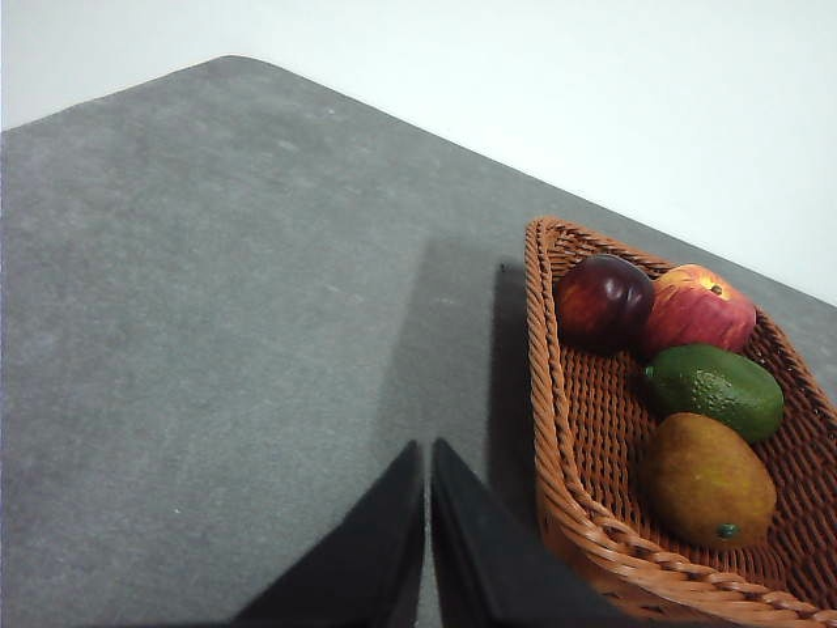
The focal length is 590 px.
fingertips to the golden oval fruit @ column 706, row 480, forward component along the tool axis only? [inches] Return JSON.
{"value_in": 4.7}

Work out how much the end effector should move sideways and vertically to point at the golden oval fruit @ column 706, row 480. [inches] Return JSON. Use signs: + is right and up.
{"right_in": 4.9, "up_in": -3.6}

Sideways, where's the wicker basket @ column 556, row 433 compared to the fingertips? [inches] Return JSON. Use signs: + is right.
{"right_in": 2.0}

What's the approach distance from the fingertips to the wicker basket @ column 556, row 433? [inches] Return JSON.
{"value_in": 4.0}

